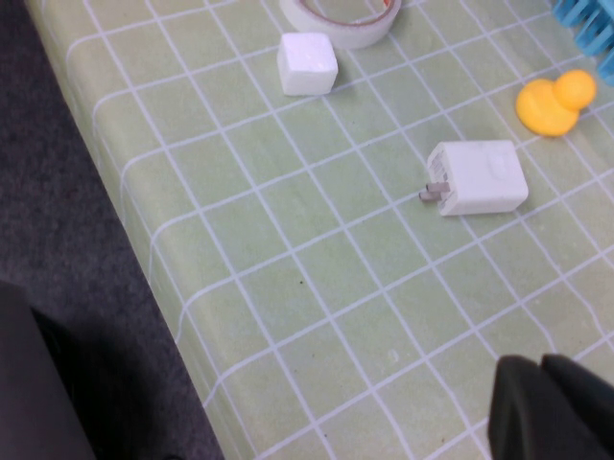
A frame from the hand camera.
What distance is the point at (310, 378) from the camera at in centimeters?
32.5 cm
How much farther away does the point at (351, 74) sit than the green tabletop @ (317, 241) in centimeters?
5.8 cm
Ranking the point at (28, 129) and the point at (460, 252) by distance from the camera, which comes out farther?
The point at (28, 129)
If I'm looking through this camera, how far away is the point at (456, 346) in centimeters?
35.2 cm
How far does the point at (420, 105) lie from the point of view of this shot in centimeters?
41.9 cm
